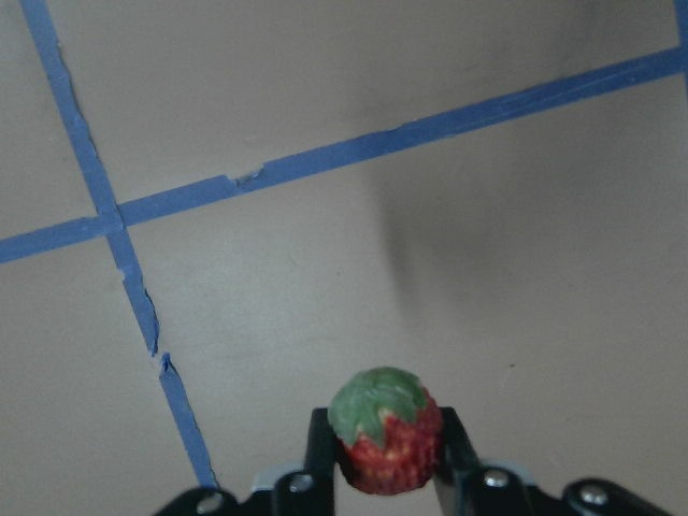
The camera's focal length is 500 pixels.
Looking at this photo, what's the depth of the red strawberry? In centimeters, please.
~12.7 centimetres
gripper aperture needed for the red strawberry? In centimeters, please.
~2.8 centimetres
